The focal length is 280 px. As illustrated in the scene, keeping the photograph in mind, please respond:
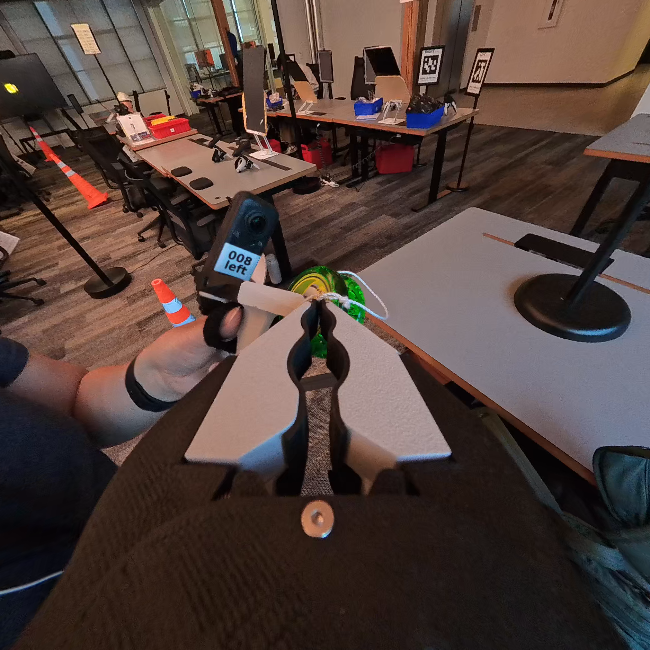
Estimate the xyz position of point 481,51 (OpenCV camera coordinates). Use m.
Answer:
(1.329, -2.319, 2.375)

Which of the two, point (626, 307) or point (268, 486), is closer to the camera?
point (268, 486)

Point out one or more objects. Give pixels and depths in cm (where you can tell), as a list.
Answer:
- yoyo (329, 287): 16.2 cm
- grey bench (458, 316): 79.1 cm
- white string (346, 302)

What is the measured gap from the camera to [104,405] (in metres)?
0.318

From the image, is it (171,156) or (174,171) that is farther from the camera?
(171,156)

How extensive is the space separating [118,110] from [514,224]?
5.019 m

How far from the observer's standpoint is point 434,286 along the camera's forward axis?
0.890 meters

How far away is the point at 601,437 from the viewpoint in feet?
1.750

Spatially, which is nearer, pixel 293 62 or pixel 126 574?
pixel 126 574

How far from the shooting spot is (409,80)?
3204 mm

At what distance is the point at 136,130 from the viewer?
3327 millimetres

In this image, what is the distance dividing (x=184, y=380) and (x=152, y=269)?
9.798 ft

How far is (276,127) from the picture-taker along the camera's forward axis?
435.7 centimetres

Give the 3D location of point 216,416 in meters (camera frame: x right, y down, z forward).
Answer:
(-0.029, 0.024, 0.074)

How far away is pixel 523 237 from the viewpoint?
39.70 inches

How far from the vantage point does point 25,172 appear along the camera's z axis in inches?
172.46

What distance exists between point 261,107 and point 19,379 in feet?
7.274

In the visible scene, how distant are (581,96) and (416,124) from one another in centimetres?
506.6
